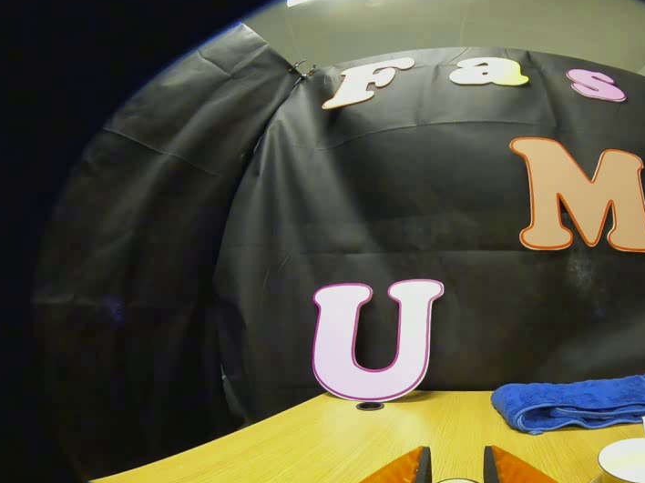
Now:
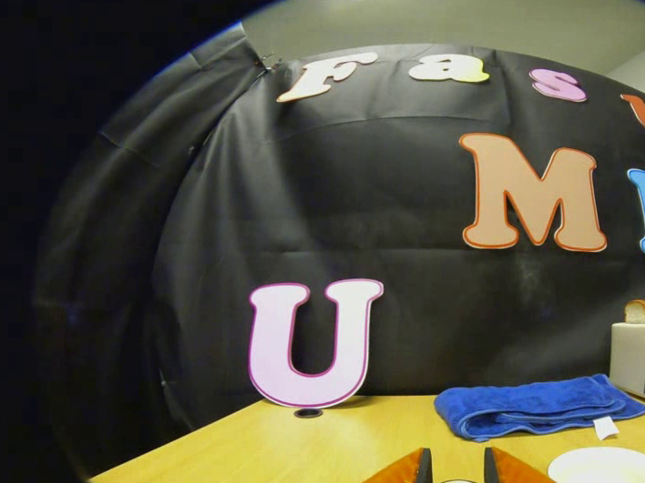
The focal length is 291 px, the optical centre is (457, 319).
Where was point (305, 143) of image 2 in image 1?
[358, 149]
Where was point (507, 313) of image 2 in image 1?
[564, 312]
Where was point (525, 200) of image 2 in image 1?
[577, 202]
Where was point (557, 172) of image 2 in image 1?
[606, 173]
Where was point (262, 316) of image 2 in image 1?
[326, 314]
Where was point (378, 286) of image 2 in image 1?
[439, 287]
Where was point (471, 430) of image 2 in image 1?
[527, 423]
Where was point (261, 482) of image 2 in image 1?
[325, 468]
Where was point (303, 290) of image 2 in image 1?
[366, 290]
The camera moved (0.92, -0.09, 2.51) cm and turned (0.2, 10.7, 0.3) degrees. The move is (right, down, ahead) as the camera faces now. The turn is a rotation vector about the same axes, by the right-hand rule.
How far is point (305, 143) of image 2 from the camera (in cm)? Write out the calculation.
In image 1: (358, 149)
Lens distortion: too large to triangulate
Depth ≈ 51.2 cm
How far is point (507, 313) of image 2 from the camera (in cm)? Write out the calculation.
In image 1: (564, 312)
Lens distortion: small
Corrected for the turn = (564, 312) rotated by (-0.2, -10.7, -0.3) degrees = (506, 313)
Parallax in x = 506 - 507 = -1 px, too small to triangulate
Depth ≈ 60.6 cm
